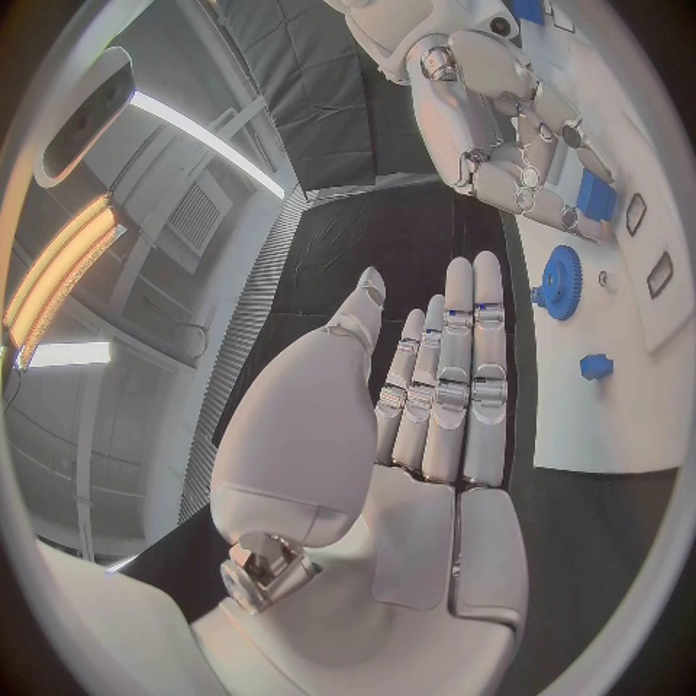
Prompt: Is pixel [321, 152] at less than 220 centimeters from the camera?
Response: yes

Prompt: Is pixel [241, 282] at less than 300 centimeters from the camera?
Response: yes

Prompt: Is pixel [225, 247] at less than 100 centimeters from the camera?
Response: no

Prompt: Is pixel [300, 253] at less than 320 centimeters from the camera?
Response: yes

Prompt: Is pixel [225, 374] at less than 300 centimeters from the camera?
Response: yes

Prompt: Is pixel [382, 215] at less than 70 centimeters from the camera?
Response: no

